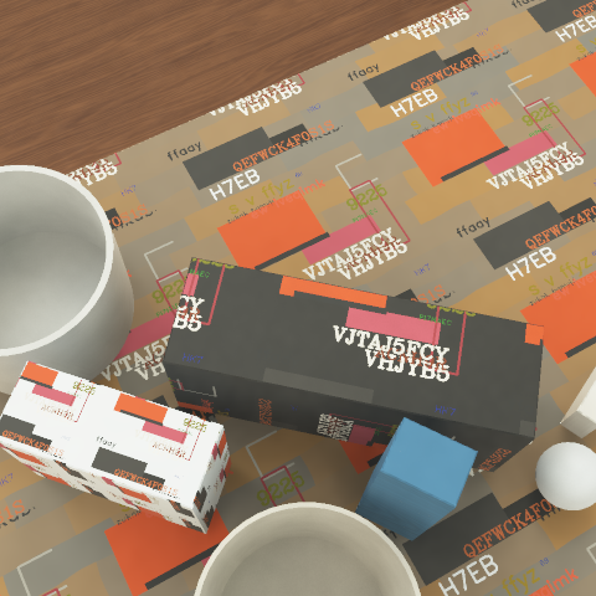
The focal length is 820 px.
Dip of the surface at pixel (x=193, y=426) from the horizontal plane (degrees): 0 deg
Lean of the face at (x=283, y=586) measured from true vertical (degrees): 90 deg
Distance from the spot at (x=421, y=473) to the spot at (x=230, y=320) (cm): 13.9 centimeters
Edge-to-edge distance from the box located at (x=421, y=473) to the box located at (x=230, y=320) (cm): 1.4 centimeters
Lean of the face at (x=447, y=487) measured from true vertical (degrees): 90 deg
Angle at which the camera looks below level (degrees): 67 deg
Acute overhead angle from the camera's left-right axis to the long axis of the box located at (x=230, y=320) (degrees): 11 deg
